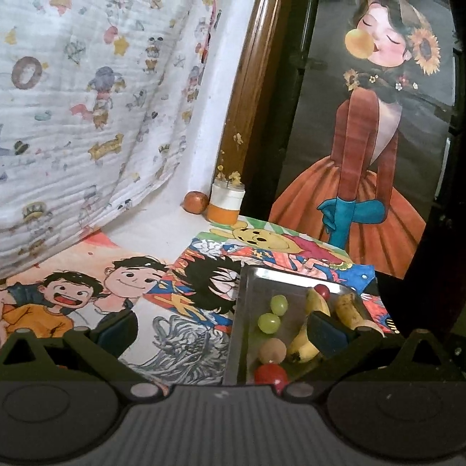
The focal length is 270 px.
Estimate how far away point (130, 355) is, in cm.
20.8
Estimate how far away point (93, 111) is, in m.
0.272
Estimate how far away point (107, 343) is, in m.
0.098
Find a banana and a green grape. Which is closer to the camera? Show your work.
Banana: pixel (314, 303), depth ≈ 31.8 cm
Green grape: pixel (268, 322), depth ≈ 28.7 cm
Compare the depths: 28.7 < 31.8
Closer to the camera: green grape
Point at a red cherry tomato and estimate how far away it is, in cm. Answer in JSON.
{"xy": [268, 374], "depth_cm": 20.3}
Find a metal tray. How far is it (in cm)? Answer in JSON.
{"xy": [260, 284], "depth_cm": 40.9}
